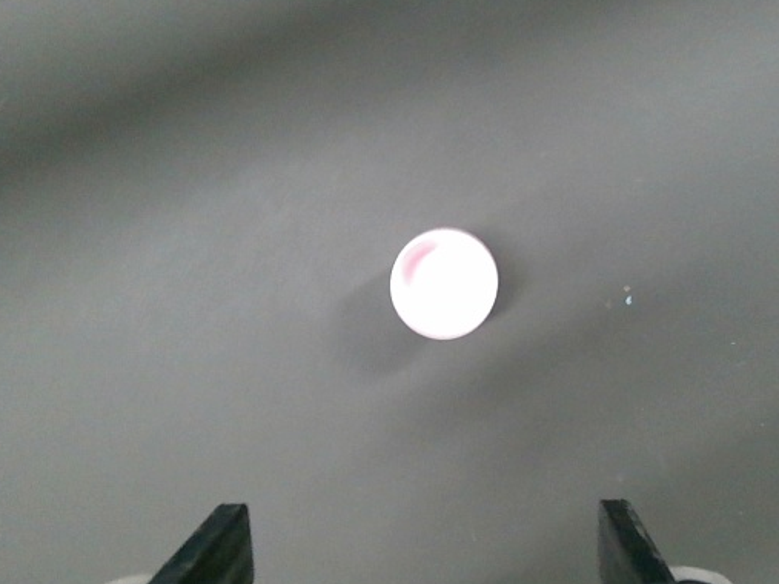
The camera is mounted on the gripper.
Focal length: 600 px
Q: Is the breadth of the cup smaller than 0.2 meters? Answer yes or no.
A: yes
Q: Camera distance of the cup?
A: 0.448 meters
